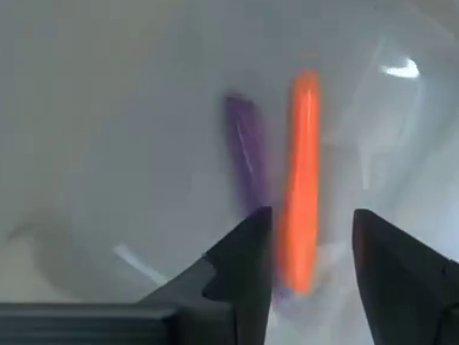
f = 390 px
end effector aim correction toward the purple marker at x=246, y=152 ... 1.0 in left and 0.3 in up
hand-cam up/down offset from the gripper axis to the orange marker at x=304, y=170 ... 0.1 in up
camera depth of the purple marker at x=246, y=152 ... 5.9 in
